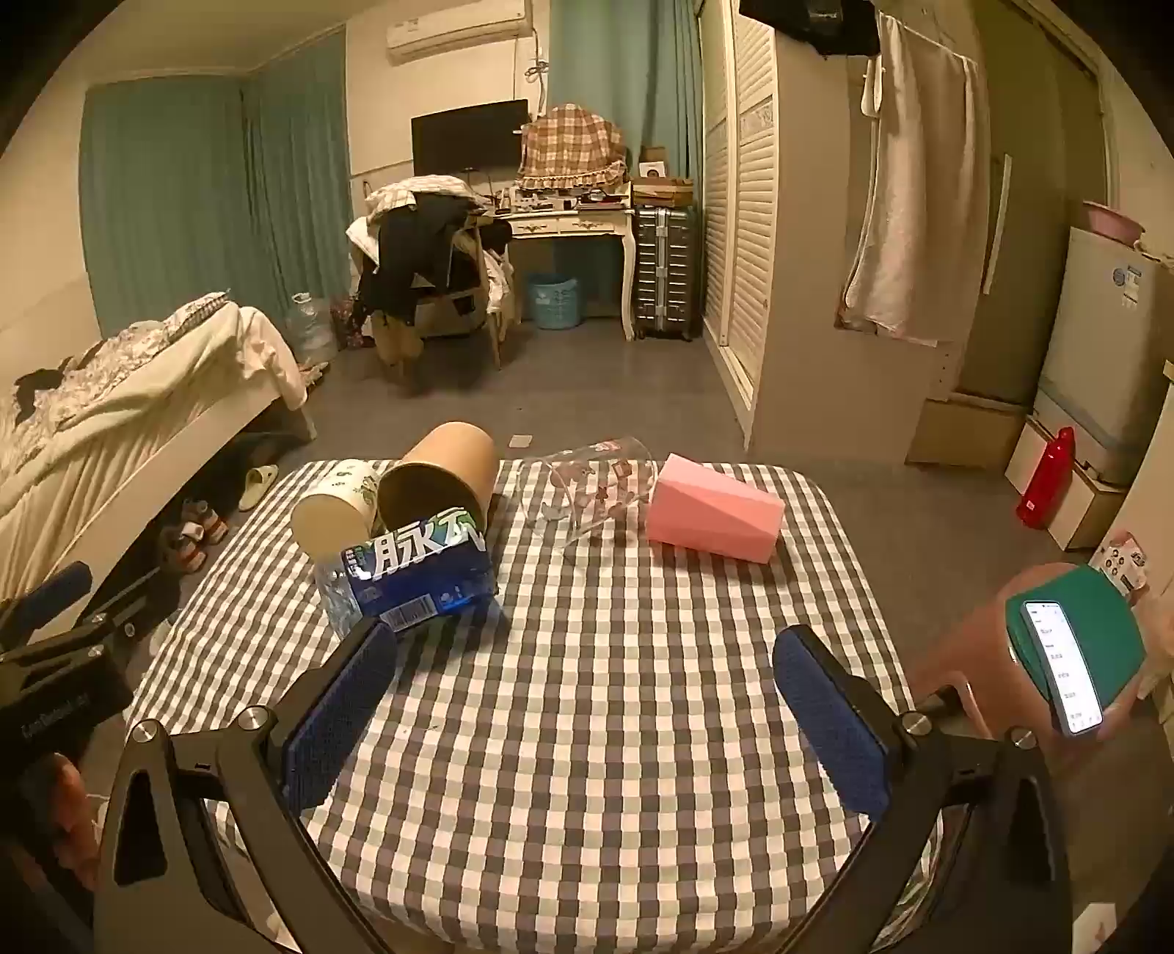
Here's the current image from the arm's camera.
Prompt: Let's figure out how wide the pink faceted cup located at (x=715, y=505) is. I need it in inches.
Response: 2.3 in

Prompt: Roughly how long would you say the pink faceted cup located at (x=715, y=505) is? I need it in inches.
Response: 3.8 in

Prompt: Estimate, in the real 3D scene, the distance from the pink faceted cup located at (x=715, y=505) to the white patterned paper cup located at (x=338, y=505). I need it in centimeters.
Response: 28.1 cm

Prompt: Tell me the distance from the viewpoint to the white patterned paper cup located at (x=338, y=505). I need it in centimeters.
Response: 30.9 cm

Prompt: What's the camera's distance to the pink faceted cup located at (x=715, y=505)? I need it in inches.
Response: 12.3 in

